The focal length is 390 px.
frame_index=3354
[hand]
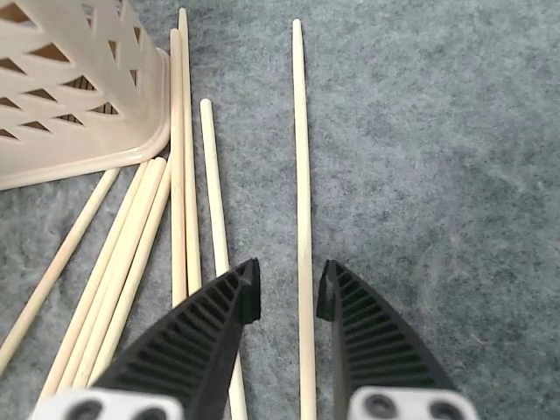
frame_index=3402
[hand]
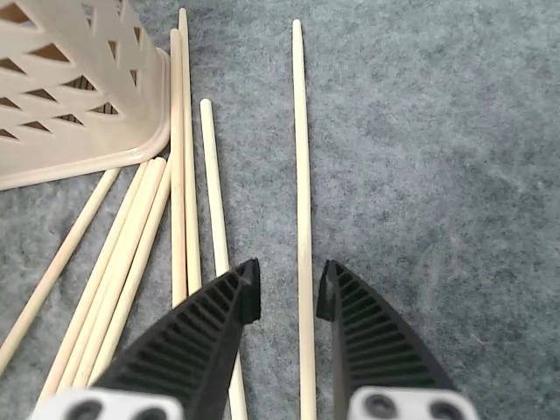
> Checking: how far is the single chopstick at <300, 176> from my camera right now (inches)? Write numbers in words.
seven inches
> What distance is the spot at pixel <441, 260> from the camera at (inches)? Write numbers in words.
six inches
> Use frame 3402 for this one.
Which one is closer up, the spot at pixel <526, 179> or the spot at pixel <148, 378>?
the spot at pixel <148, 378>
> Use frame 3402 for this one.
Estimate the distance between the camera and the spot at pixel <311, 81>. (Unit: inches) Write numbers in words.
eight inches
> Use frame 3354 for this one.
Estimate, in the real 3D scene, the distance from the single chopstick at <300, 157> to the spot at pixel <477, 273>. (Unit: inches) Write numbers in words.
three inches
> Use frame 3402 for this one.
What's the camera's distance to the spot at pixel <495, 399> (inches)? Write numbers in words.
five inches
